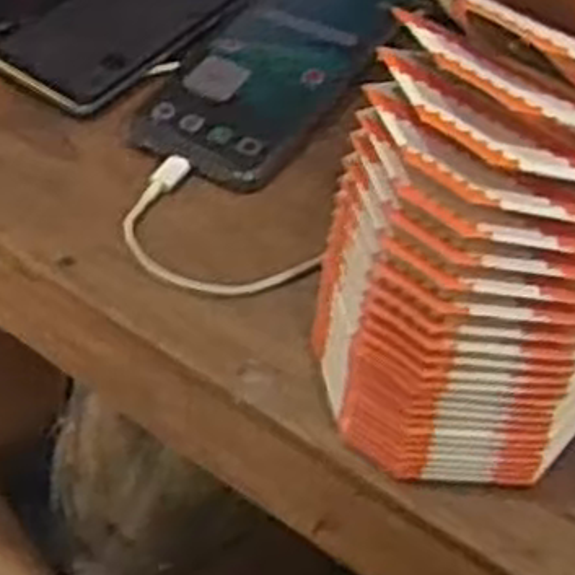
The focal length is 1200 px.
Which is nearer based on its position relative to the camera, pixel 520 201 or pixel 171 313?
pixel 520 201

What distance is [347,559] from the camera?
19.79 inches

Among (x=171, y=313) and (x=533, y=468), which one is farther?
(x=171, y=313)

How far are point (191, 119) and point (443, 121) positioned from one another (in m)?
0.229

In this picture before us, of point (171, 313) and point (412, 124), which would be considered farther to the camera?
point (171, 313)

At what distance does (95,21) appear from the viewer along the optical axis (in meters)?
0.644

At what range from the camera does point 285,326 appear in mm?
506

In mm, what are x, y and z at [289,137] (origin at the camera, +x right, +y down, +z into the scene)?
(1, -71, 568)

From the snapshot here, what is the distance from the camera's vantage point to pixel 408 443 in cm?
44.2

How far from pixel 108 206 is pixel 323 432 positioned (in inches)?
6.26

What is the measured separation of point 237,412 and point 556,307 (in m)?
0.153

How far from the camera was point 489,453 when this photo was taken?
436 mm

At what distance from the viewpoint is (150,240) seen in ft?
1.776

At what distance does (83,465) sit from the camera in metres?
0.949

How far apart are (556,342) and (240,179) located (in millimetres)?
207

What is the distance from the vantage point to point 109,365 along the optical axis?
0.538 meters

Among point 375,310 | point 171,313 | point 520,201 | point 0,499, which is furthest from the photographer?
point 0,499

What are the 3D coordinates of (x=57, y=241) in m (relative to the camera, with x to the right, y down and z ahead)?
(-0.103, -0.021, 0.540)

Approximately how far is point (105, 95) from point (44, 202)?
0.073m

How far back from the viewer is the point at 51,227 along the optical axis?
1.798ft

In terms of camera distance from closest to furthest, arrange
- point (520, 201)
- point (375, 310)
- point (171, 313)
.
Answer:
1. point (520, 201)
2. point (375, 310)
3. point (171, 313)

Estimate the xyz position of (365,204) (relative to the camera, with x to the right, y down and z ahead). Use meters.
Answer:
(0.027, -0.029, 0.415)

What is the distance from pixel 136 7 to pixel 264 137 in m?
0.139
